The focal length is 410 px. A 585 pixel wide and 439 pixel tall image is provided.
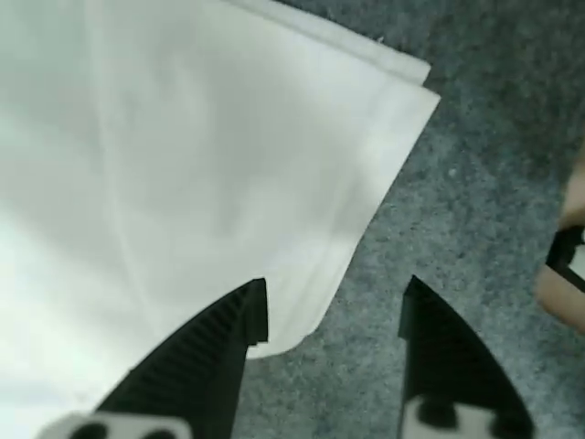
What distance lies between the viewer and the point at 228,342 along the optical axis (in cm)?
10.2

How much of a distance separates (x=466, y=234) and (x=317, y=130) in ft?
0.222

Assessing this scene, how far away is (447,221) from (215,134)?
0.088 meters

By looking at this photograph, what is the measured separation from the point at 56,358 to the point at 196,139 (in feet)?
0.375

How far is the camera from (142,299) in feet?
0.538

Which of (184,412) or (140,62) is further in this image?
(140,62)

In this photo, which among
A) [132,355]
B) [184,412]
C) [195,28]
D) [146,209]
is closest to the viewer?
[184,412]

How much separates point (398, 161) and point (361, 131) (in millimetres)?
17

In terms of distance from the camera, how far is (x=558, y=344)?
0.172 m

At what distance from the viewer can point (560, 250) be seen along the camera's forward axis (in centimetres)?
15.7

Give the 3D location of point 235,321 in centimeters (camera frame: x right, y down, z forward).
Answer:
(-1.5, 2.7, 10.9)

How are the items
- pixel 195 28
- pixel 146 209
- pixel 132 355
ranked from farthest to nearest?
pixel 132 355, pixel 146 209, pixel 195 28

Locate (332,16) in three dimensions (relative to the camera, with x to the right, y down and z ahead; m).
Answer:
(0.012, -0.062, 0.125)

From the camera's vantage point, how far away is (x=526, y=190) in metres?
0.146

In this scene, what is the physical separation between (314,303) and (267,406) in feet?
0.194

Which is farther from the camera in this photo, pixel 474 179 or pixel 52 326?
pixel 52 326

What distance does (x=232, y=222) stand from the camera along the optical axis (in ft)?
0.496

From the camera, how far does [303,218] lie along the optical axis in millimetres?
150

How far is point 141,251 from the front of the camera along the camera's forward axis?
0.511 feet

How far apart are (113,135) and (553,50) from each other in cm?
14.4

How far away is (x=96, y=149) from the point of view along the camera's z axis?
0.463ft

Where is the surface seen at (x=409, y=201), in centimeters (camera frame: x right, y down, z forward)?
(4.3, -0.7, 14.8)

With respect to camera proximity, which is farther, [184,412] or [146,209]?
[146,209]
